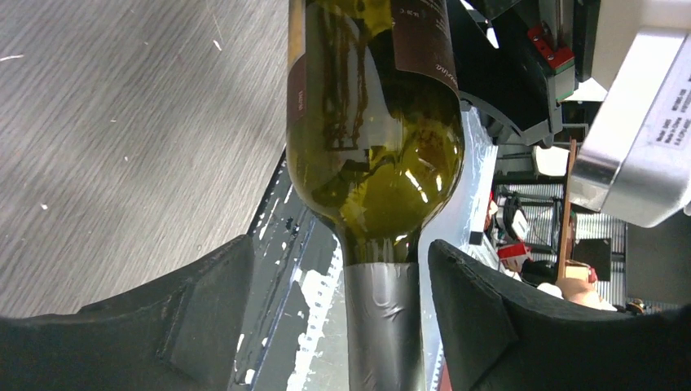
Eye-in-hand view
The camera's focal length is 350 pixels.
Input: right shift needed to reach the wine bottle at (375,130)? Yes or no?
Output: Yes
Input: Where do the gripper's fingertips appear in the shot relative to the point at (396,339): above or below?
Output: Above
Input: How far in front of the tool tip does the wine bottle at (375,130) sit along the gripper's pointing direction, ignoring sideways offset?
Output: 0.9 centimetres
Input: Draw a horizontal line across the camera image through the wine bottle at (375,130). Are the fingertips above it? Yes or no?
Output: No
